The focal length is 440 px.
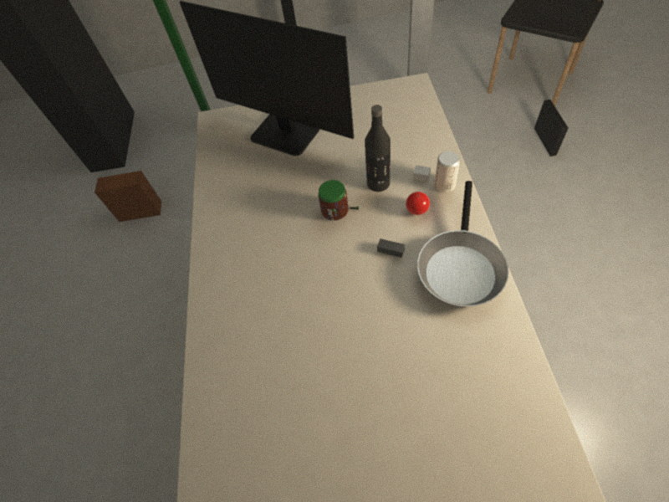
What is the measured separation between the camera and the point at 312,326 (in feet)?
3.929

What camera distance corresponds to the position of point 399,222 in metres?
1.356

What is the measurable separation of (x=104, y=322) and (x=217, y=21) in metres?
1.527

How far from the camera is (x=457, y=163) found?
1306 millimetres

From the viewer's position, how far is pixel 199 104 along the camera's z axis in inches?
105.09

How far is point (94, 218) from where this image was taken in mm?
2533

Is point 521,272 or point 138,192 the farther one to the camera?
point 138,192

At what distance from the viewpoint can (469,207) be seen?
129.2 cm

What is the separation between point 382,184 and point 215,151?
63.9 centimetres

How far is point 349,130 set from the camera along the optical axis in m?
1.437

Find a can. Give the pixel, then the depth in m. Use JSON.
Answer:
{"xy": [446, 171], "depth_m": 1.321}

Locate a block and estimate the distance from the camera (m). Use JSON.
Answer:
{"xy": [421, 173], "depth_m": 1.415}

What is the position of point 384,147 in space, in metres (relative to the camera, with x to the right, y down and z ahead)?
(0.143, -0.297, 1.277)

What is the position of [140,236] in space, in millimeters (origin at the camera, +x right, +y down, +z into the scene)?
(-1065, -80, 2429)

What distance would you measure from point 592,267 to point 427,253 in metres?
1.231

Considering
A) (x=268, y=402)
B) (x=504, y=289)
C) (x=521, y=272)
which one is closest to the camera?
(x=268, y=402)

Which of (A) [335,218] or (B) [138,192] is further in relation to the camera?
(B) [138,192]

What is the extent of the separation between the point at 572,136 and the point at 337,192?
6.104 ft

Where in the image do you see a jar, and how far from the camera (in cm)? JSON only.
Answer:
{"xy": [333, 200], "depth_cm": 130.2}

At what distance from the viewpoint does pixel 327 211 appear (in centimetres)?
134.6
